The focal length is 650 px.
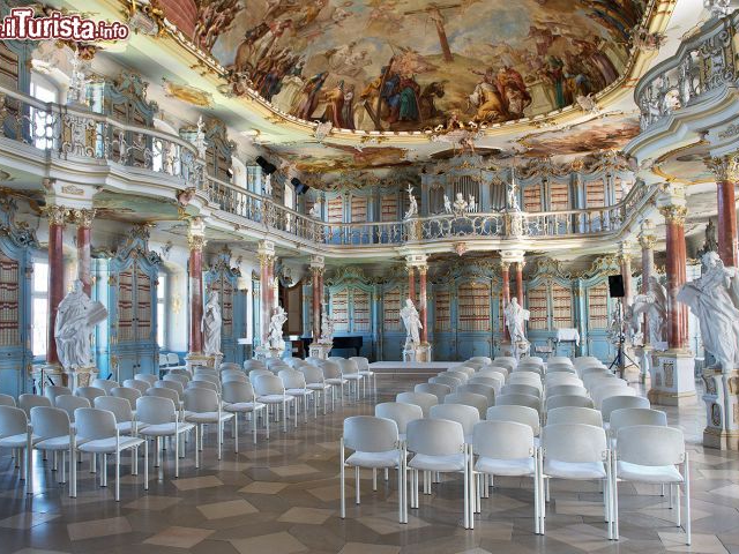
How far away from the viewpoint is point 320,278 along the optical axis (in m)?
26.9

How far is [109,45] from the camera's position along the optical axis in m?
15.3

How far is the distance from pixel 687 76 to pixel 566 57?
12.1 m

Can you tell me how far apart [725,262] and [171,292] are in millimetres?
16510

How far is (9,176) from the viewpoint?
488 inches

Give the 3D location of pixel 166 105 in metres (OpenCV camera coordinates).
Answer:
(-5.99, -5.07, 19.29)

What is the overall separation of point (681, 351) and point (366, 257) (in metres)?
14.7

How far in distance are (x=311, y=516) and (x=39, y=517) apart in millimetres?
2706

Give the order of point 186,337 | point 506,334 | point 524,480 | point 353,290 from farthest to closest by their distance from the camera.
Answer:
1. point 353,290
2. point 506,334
3. point 186,337
4. point 524,480

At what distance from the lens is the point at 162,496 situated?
7278mm

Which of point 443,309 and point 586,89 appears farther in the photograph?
point 443,309

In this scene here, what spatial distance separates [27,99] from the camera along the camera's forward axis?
11.8m

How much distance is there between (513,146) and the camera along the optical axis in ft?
84.7

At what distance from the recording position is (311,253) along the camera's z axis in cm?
2554

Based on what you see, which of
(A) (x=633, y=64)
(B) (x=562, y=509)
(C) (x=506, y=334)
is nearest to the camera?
(B) (x=562, y=509)

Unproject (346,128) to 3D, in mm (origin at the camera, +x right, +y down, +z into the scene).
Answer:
(-861, -5680, 24956)

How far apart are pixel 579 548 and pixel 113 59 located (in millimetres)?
15719

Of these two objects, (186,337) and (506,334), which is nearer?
(186,337)

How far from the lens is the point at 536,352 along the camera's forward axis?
27.1 meters

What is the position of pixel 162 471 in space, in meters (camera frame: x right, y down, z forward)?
(-2.67, 2.51, 8.42)

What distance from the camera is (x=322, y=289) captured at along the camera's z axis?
2832 centimetres

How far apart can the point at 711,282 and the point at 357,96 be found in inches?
688
